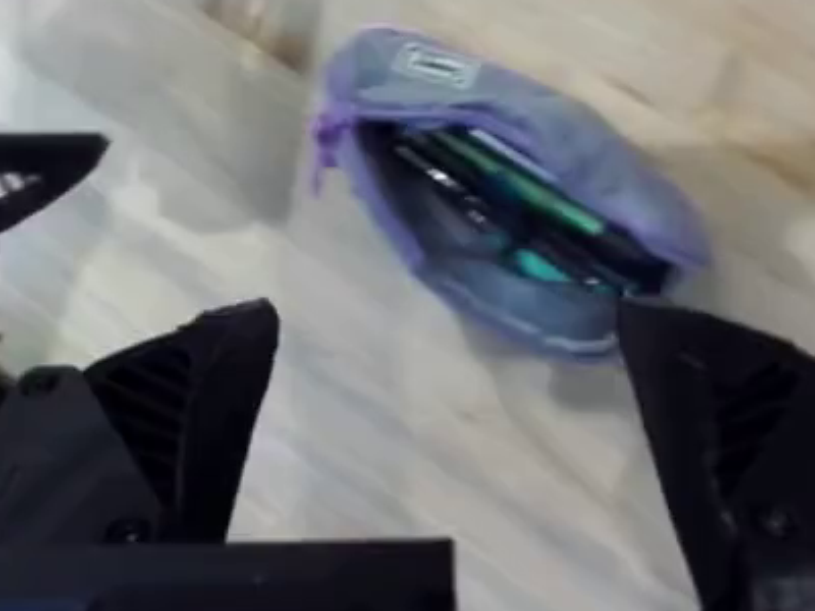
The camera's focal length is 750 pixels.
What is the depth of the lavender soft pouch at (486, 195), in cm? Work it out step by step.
Real size: about 10.9 cm
Opposite edges: (413, 273), (576, 101)
Size in pixels = sqrt((576 - 413)^2 + (273 - 101)^2) = 237 px
Distance = focal length * real size / size in pixels = 750 * 10.9 / 237 = 34.5 cm
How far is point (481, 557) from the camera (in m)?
0.457
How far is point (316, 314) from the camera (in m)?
0.464
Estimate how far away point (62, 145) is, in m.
0.297
